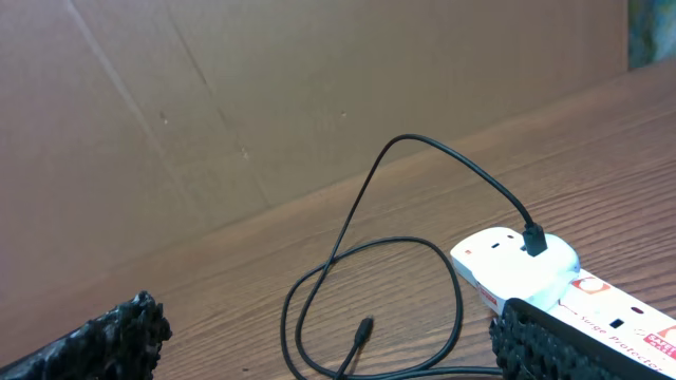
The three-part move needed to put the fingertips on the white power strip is 175 millimeters right, 94 millimeters down and 95 millimeters forward.
